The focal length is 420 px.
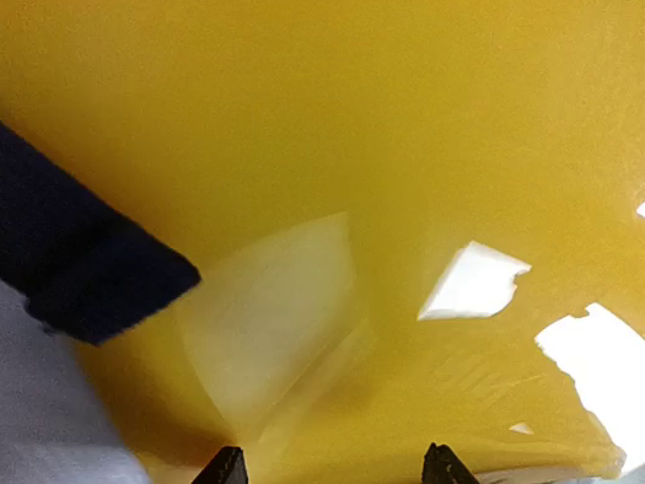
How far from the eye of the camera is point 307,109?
6.2 cm

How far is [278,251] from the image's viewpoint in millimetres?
71

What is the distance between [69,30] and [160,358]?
56mm

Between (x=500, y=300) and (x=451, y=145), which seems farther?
(x=500, y=300)

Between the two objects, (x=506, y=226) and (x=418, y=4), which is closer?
(x=418, y=4)

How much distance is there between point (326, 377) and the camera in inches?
3.49

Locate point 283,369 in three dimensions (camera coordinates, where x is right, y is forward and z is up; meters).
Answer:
(-0.008, 0.083, -0.026)

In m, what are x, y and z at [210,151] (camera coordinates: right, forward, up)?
(-0.017, 0.061, 0.014)

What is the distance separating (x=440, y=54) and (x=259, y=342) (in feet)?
0.20

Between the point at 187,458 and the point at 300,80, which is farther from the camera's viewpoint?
the point at 187,458

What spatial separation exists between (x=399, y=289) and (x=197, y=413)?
0.162 feet

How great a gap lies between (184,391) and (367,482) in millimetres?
69

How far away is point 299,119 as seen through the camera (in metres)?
0.06

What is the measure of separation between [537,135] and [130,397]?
9.4 cm

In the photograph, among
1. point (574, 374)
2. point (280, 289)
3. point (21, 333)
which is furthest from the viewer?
point (574, 374)

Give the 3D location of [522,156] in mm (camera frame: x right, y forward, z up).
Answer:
(40, 76, 17)

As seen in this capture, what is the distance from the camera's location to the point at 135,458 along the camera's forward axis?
7.4 centimetres

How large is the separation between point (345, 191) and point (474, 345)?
5.7 centimetres

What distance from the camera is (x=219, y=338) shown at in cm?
7.5

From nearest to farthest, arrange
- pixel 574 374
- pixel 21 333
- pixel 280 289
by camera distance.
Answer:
1. pixel 21 333
2. pixel 280 289
3. pixel 574 374

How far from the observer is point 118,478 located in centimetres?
7.3

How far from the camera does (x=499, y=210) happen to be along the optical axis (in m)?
0.08

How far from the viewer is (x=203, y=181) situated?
6.2 centimetres
